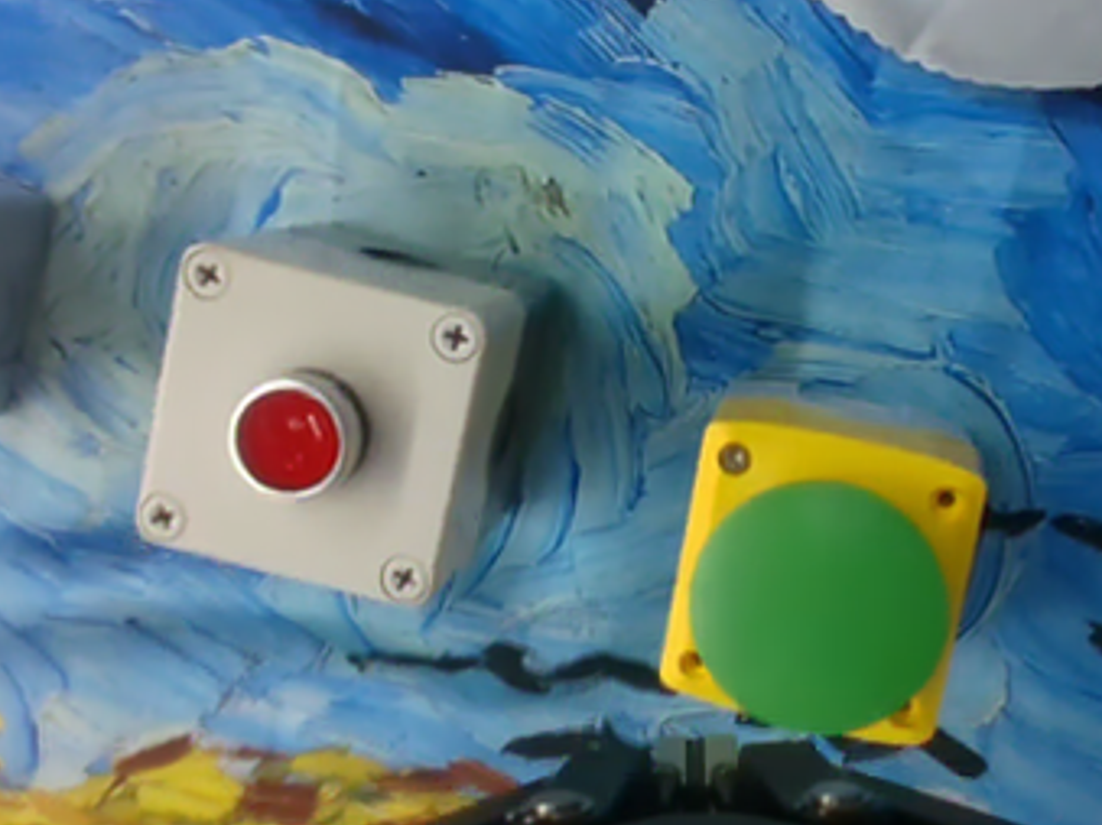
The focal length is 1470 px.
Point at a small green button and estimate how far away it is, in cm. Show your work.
Location: (817, 586)
Endpoints: (729, 518), (909, 697)
Apparent span = √((909 − 729)² + (697 − 518)²) = 254 px
Actual span ≈ 5.7 cm
Depth = focal length × actual span ÷ apparent span = 1470 × 5.7 ÷ 254 = 33.0 cm
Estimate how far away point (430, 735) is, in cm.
43.5
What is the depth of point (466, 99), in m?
0.41
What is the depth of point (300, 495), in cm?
32.9
